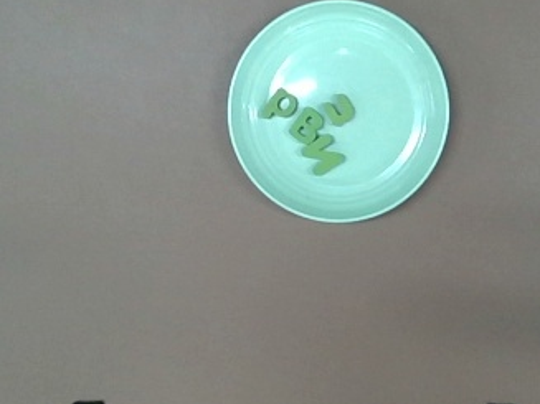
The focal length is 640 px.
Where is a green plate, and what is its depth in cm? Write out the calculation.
Position in the image: (339, 88)
Edges: (338, 0), (338, 221)
Size in pixels = 221 - 0 = 221 px
Actual size: about 19.9 cm
Distance = focal length * actual size / size in pixels = 640 * 19.9 / 221 = 57.6 cm
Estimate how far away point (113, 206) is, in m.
0.619
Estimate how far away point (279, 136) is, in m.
0.598
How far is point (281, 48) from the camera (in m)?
0.583
